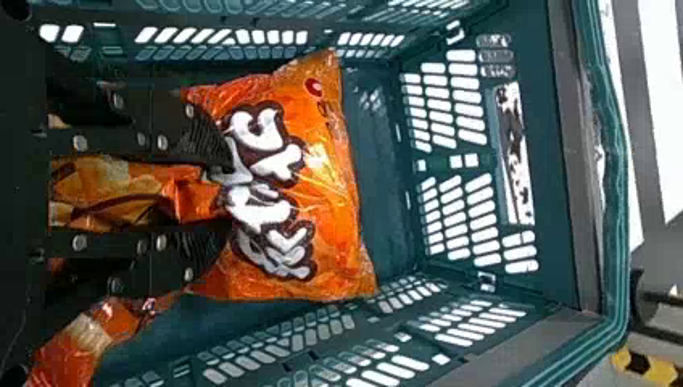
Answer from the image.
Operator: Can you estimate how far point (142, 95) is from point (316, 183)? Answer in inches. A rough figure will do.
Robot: 4
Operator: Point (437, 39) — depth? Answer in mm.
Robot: 294
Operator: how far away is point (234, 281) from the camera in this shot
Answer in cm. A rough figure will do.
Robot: 21
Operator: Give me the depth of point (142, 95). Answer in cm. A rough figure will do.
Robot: 13
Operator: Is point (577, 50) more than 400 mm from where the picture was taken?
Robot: No
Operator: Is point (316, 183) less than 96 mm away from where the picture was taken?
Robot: No
